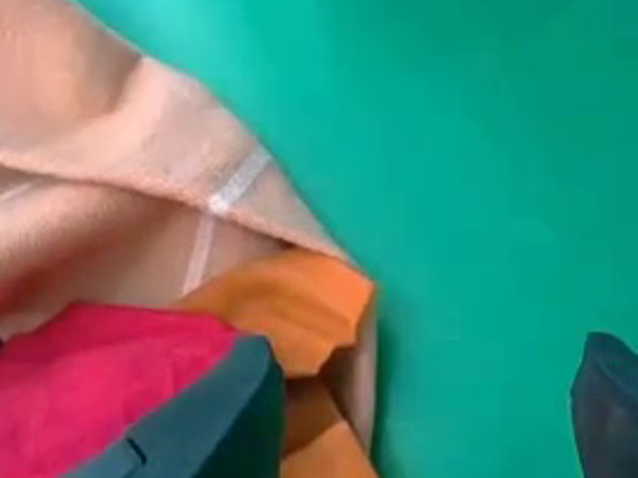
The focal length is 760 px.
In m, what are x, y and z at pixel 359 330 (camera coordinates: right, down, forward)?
(0.013, 0.030, 0.249)

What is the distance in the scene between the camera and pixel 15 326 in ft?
0.811

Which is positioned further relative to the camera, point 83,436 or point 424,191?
point 424,191

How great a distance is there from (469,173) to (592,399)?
0.189 meters

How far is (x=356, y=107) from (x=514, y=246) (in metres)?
0.087

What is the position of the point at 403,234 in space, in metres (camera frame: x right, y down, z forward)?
(0.031, -0.002, 0.272)

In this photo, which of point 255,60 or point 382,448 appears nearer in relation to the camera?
point 382,448

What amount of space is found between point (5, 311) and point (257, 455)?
18.2 cm

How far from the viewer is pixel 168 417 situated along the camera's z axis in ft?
0.261

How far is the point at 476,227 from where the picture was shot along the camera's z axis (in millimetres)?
267

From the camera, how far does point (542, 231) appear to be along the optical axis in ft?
0.855

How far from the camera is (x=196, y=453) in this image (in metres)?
0.071

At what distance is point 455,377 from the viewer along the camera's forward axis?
24.4 cm

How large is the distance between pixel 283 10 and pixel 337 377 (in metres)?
0.170

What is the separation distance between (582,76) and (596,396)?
8.65 inches

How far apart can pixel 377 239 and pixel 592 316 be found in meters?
0.078

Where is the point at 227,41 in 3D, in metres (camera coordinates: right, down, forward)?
(-0.039, -0.085, 0.332)

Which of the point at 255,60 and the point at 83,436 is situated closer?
the point at 83,436

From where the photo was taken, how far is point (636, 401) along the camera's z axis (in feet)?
0.272

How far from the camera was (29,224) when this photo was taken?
0.796 ft

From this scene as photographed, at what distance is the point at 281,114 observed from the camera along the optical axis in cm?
30.8
